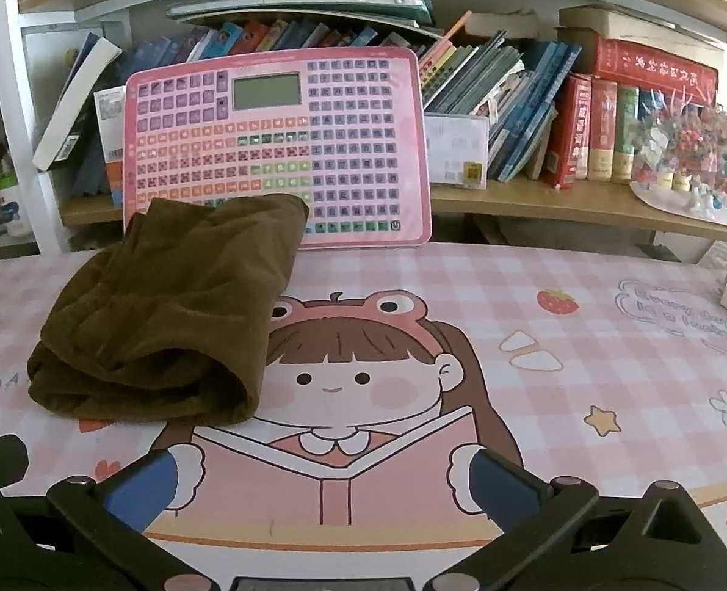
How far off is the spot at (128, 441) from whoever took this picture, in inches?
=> approximately 9.1 in
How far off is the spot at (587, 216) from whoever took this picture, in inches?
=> approximately 18.3 in
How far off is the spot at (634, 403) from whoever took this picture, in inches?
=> approximately 10.2 in
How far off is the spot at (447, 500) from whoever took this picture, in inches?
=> approximately 8.1 in
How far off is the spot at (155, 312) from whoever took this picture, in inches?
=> approximately 9.9 in
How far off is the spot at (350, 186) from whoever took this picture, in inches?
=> approximately 17.2 in
